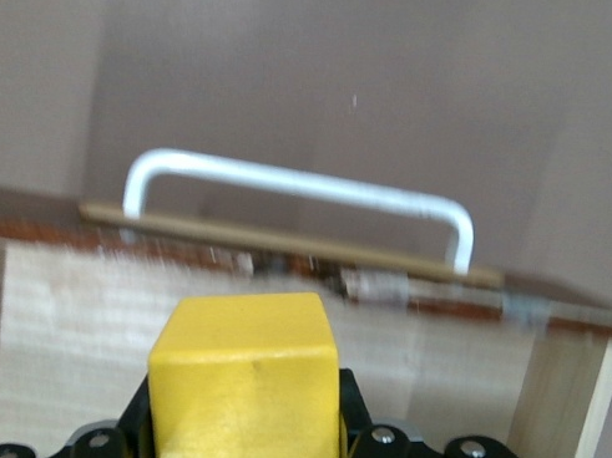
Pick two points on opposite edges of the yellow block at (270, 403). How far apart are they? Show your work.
True size ≈ 5.1 cm
Edges: (151, 403), (338, 403)
Apparent size = 338 − 151 = 187 px
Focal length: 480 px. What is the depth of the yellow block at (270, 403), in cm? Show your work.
Distance = focal length × true size ÷ apparent size = 480 × 5.1 ÷ 187 = 13.1 cm
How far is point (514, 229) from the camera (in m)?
0.390
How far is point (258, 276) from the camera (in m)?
0.195
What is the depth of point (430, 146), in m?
0.372
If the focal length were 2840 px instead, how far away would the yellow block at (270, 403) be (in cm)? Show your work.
Distance = focal length × true size ÷ apparent size = 2840 × 5.1 ÷ 187 = 77.5 cm
